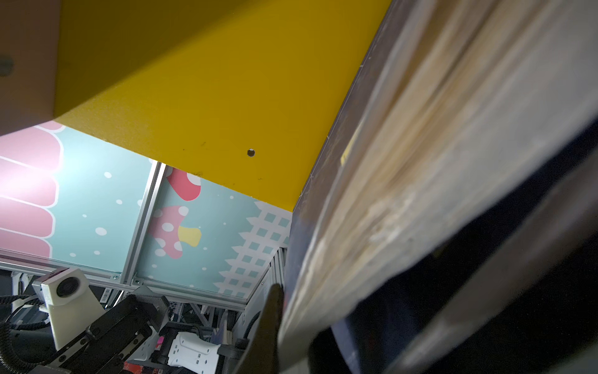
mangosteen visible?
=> no
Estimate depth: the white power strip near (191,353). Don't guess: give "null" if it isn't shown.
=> 48.7 centimetres
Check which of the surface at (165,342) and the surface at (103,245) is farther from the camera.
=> the surface at (103,245)
